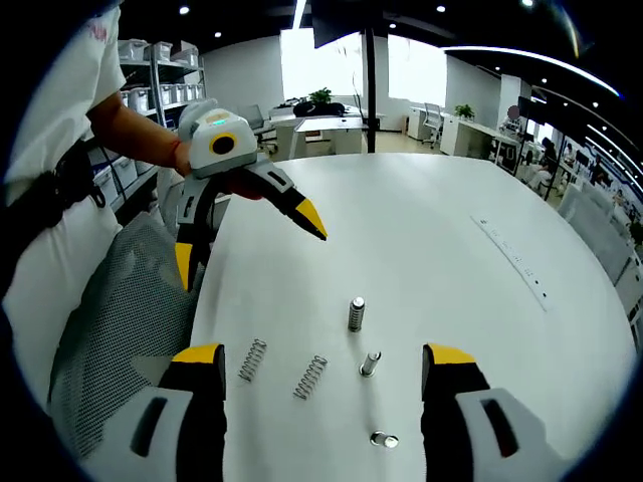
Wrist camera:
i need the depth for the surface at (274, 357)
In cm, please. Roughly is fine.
I'd say 22 centimeters.

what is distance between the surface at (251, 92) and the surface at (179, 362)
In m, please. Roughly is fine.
About 4.70 meters, straight-line.

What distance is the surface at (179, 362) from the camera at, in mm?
Around 99 millimeters.

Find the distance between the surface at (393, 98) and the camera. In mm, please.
Estimated at 3669 millimeters.

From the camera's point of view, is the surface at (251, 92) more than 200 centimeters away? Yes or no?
Yes.

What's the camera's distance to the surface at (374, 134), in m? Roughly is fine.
The camera is 0.85 meters from the surface at (374, 134).

